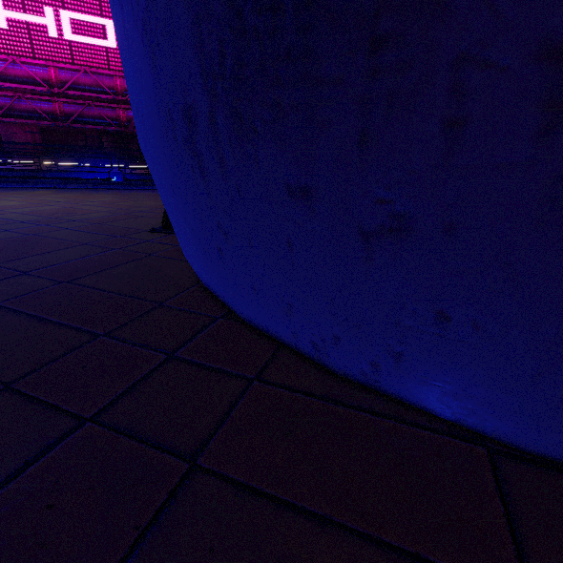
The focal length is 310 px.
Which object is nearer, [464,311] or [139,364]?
[464,311]

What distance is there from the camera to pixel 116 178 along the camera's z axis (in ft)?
74.8

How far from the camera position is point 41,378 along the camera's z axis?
127 centimetres

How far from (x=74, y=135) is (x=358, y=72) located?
3980 centimetres

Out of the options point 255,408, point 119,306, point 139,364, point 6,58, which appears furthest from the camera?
point 6,58

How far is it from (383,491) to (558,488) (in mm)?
546

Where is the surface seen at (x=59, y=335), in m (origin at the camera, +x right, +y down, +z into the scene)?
(-1.16, 0.28, 1.58)

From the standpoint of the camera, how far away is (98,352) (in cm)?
146

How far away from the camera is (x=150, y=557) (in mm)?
698

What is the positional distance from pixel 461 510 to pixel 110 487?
0.99m

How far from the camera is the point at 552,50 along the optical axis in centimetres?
52

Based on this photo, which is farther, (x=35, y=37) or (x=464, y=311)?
(x=35, y=37)

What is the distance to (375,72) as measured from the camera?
68 cm

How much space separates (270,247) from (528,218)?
30.5 inches

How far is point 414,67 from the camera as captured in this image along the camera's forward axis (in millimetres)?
636

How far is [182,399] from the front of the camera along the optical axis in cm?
119

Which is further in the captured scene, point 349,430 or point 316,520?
point 349,430

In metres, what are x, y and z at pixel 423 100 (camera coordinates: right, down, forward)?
(0.29, -0.37, 0.65)

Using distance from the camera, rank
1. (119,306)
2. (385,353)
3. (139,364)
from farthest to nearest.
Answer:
(119,306), (139,364), (385,353)

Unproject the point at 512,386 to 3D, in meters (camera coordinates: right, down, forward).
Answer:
(0.66, 0.30, 0.87)

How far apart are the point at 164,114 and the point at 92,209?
17.3 feet

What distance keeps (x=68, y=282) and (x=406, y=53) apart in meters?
2.50

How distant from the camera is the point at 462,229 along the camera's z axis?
0.73 m
